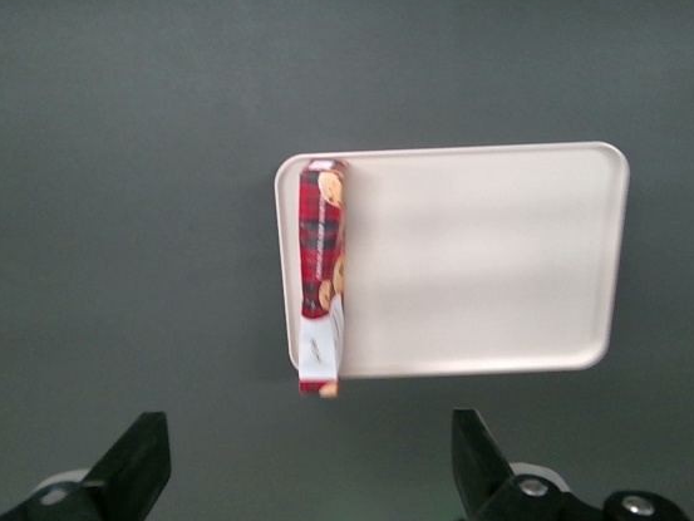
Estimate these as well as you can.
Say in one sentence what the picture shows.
The picture shows a slim cookie package lying across the left end of a pale tray on a dark surface, with a gripper's black fingers at the bottom.
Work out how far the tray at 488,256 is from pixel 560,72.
approx 7.8 in
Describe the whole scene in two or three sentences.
A pale rectangular tray with rounded corners lies on a plain dark grey-green surface. A long, narrow package with a red plaid pattern and pictures of cookies rests along the tray's left side, its lower end sticking out past the edge. Two black gripper fingers reach in from the bottom of the view.
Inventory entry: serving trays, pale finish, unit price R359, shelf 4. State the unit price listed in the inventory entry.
R359 per tray
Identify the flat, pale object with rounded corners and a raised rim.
It is a rectangular tray.
